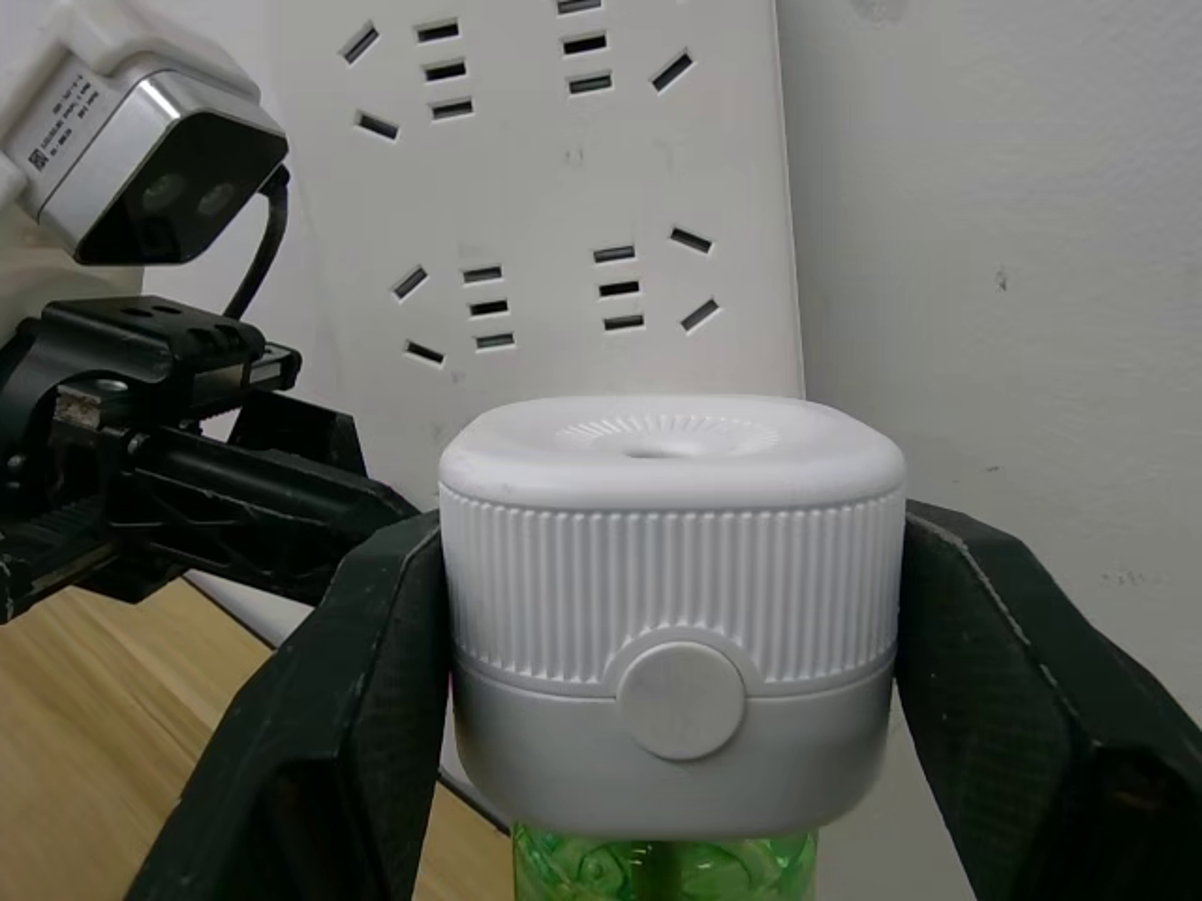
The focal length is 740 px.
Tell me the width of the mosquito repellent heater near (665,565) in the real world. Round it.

5 centimetres

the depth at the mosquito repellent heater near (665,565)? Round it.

The camera is 7 centimetres from the mosquito repellent heater near (665,565).

